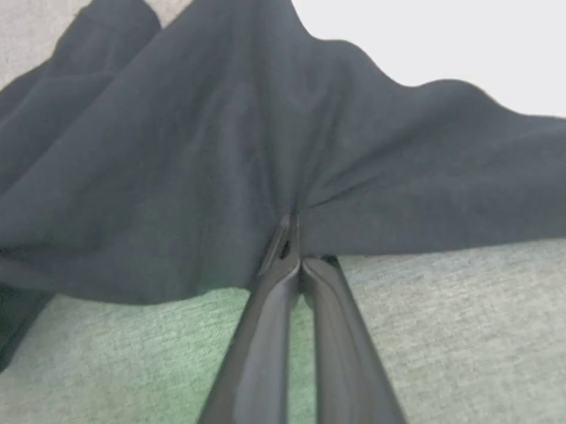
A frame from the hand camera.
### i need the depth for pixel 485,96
Looks like 98 millimeters.

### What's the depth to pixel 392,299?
94 millimeters.

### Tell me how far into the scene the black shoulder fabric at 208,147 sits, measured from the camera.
113 millimeters or so.

